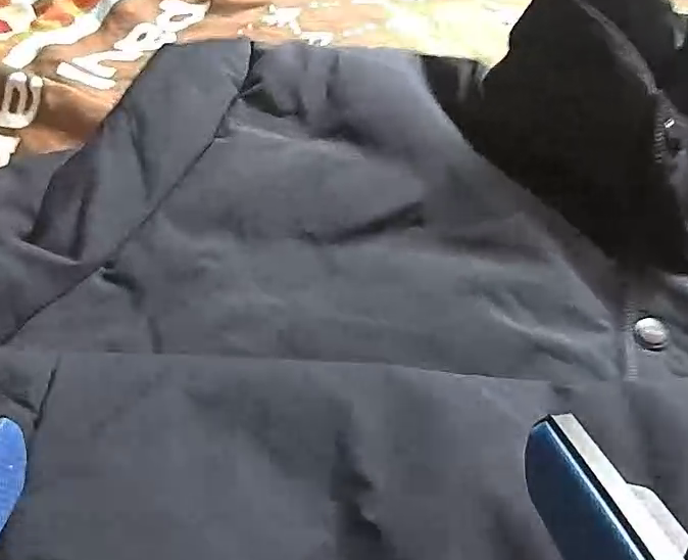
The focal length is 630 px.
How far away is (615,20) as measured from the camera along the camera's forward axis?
257 millimetres

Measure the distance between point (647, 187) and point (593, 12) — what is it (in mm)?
79

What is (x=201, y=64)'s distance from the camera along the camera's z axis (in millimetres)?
278

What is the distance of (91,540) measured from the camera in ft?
0.49

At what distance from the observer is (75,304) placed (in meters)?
0.19

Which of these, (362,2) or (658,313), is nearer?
(658,313)

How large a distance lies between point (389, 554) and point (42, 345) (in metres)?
0.12

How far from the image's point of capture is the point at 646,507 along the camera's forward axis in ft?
0.28

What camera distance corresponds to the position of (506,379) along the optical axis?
196mm

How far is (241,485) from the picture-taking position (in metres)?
0.17

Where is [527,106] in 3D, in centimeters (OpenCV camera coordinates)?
(8.3, -7.6, 26.4)

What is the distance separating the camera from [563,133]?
0.26 m

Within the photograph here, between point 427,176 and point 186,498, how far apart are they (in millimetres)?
153

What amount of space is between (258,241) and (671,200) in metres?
0.18

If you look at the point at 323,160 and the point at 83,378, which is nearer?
the point at 83,378

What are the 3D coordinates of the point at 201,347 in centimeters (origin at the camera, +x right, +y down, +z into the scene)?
(-4.4, 2.2, 19.2)

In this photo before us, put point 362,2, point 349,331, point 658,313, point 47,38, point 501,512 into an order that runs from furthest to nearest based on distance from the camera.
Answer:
point 47,38 → point 362,2 → point 658,313 → point 349,331 → point 501,512

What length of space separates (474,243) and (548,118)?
0.242 ft

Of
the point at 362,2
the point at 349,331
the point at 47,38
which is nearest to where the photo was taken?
the point at 349,331

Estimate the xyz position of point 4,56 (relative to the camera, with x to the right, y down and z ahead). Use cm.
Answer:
(-31.1, -20.5, 48.9)

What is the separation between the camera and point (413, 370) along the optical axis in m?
0.20

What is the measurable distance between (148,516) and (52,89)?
0.34m

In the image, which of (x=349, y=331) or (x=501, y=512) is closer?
(x=501, y=512)
